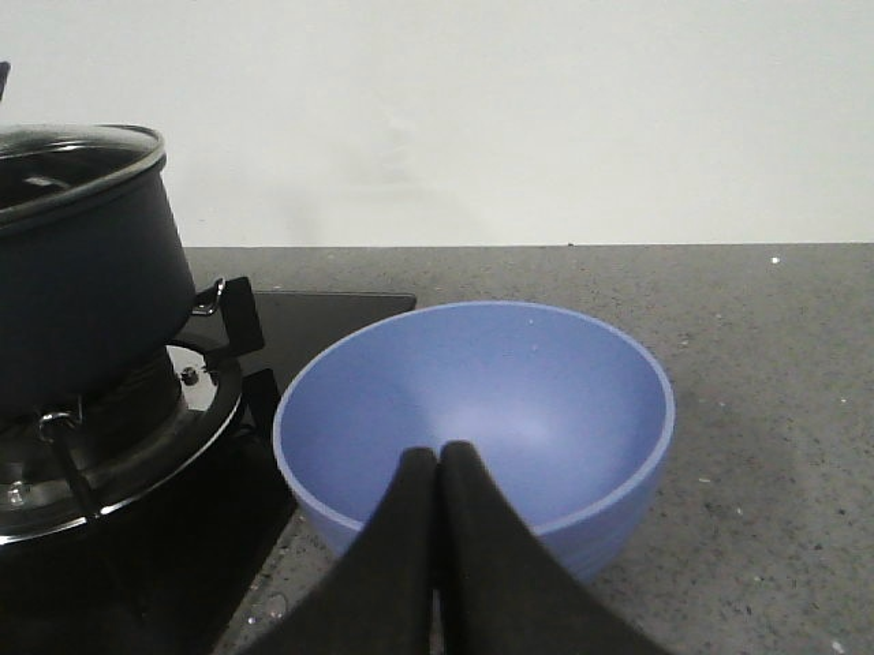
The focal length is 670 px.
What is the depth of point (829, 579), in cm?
25.1
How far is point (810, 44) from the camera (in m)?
0.457
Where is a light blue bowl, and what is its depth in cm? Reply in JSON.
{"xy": [478, 423], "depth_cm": 31.4}
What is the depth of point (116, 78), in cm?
58.5
